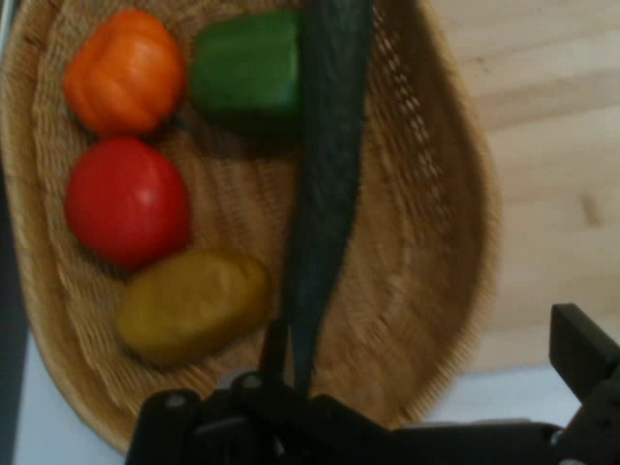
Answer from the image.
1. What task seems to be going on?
Handling vegetables in a basket
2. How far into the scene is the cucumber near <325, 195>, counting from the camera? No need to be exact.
Approx. 32 cm.
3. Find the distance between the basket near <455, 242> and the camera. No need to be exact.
Approx. 33 cm.
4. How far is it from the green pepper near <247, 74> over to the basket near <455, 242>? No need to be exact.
Approx. 15 cm.
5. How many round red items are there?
There is one round red item.
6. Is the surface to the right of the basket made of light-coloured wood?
Yes, it looks like light-coloured wood.
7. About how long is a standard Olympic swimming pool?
About 50 metres
